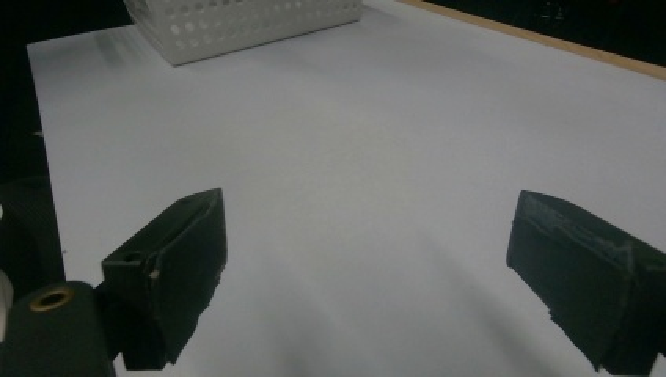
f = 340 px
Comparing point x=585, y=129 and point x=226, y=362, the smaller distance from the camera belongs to point x=226, y=362.
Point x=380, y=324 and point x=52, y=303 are 13.1 cm apart.
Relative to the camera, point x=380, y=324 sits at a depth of 16.0 cm.
